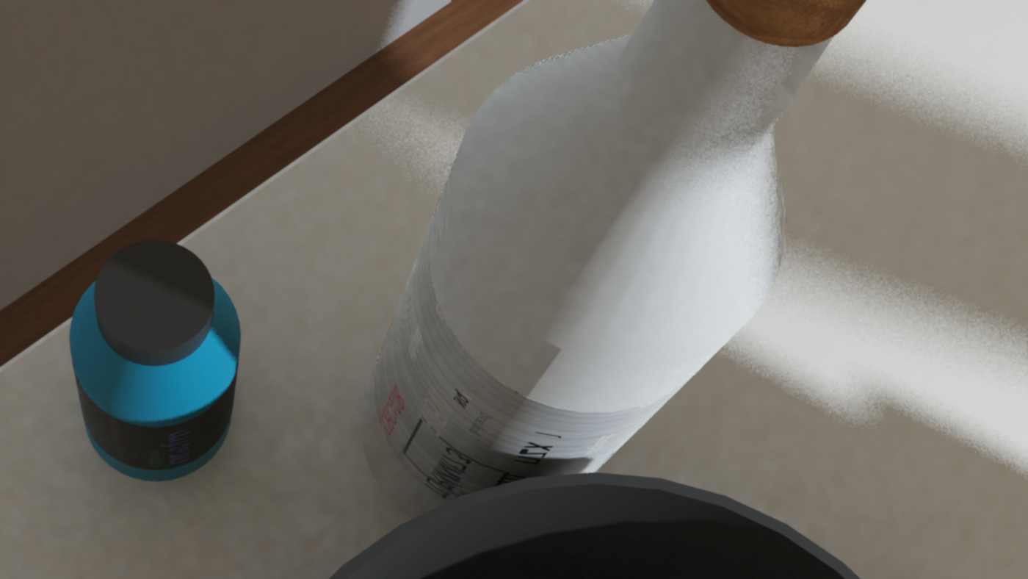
Prompt: I want to know how far the bottle at pixel (156,361) is from the camera.
Response: The depth of the bottle at pixel (156,361) is 40.7cm.

Prompt: Can you tell how far pixel (716,219) is from the camera?
Response: Looking through the camera, pixel (716,219) is about 31.0cm away.

Prompt: Measure the straight-line distance from pixel (716,219) to the bottle at pixel (156,361).
Response: The Euclidean distance from pixel (716,219) to the bottle at pixel (156,361) measures 16.7cm.

Prompt: Can you tell me whether pixel (829,347) or pixel (575,294) is closer to the camera?
Response: Looking at pixel (829,347) and pixel (575,294), what sits nearer the lens is pixel (575,294).

Prompt: How far away does pixel (606,223) sit from the point where this was shot?
Response: The depth of pixel (606,223) is 31.1cm.

Prompt: depth from camera for pixel (52,8)
Response: In this image, the depth of pixel (52,8) is roughly 88.6cm.

